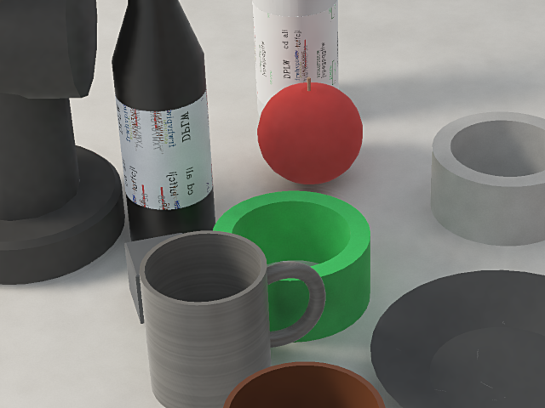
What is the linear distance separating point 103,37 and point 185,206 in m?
0.352

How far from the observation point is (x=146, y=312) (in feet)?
2.661

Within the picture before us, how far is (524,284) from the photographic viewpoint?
35.32 inches

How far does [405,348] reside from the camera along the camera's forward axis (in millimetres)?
859

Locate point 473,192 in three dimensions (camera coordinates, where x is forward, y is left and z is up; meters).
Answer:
(0.951, -0.135, 0.008)

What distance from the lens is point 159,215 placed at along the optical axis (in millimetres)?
948

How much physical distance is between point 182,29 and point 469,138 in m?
0.240

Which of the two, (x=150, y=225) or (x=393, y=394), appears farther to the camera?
(x=150, y=225)

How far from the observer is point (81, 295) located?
93.5 centimetres

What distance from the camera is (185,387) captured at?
81.9 cm

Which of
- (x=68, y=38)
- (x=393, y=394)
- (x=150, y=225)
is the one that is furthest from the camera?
(x=150, y=225)

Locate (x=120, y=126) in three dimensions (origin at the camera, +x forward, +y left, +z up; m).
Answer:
(0.930, 0.100, 0.051)

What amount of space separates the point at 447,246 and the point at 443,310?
0.090 metres

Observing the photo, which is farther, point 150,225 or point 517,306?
point 150,225

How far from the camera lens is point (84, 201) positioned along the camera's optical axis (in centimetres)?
96.6

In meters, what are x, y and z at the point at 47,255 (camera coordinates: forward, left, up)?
(0.936, 0.149, -0.034)

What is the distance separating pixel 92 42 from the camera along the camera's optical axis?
942 mm

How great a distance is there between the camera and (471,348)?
2.850ft

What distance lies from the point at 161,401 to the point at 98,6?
564 millimetres

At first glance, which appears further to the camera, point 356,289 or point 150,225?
point 150,225

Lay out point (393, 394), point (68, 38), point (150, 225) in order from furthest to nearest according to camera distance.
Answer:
point (150, 225)
point (68, 38)
point (393, 394)

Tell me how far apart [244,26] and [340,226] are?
15.20 inches

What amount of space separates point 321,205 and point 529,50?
0.358 metres
